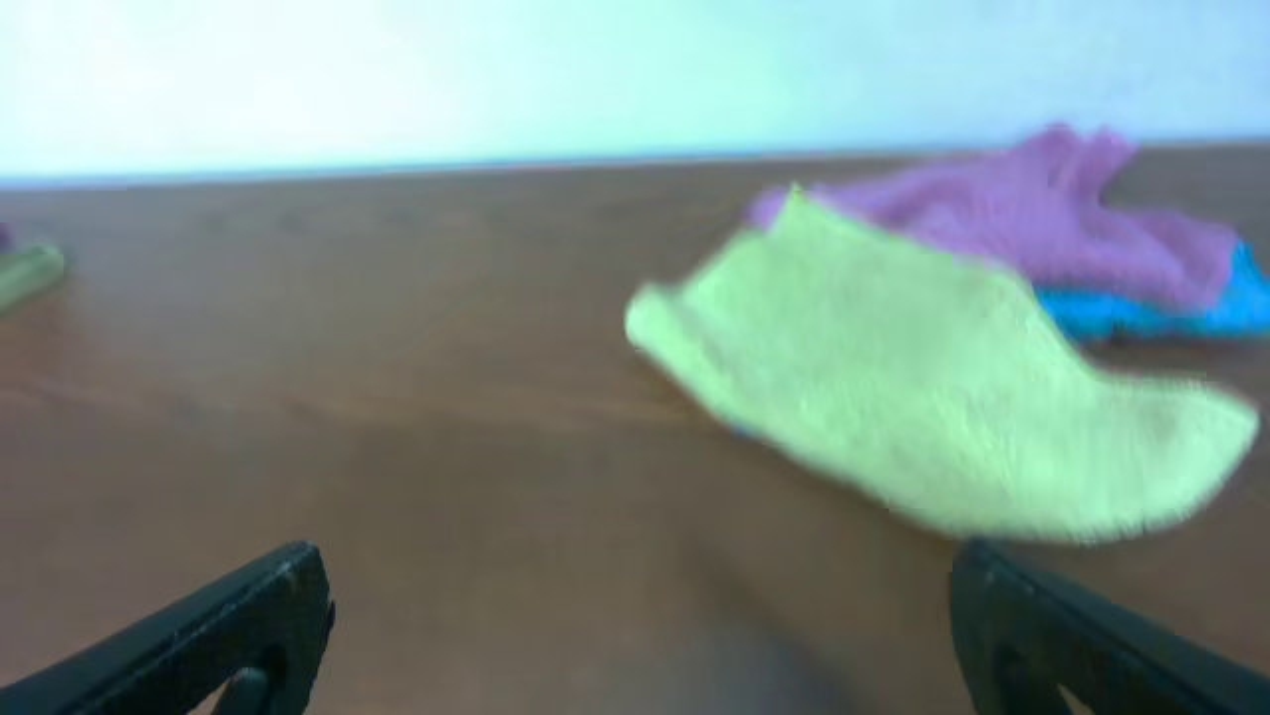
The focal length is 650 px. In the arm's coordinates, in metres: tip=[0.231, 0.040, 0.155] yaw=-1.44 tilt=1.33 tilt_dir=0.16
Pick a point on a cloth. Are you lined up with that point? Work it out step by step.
Cloth: pixel (933, 388)
Where the gripper would land if lowered straight down: below the picture
Error right in the picture ~ 0.127 m
Error up in the picture ~ 0.178 m
Picture right, in the arm's axes = (cos(yaw), sin(yaw)) = (cos(-1.44), sin(-1.44)) = (0.130, -0.991)
Picture up, in the arm's axes = (-sin(yaw), cos(yaw)) = (0.991, 0.130)
Move = error right * picture right + error up * picture up = 0.127 * (0.130, -0.991) + 0.178 * (0.991, 0.130) = (0.193, -0.103) m
Target = tip + move = (0.231, 0.040) + (0.193, -0.103) = (0.424, -0.063) m
Length of the move = sqrt(0.193**2 + (-0.103)**2) = 0.219 m
Lined up (within 0.02 m)? 0.219 >= 0.02, so no
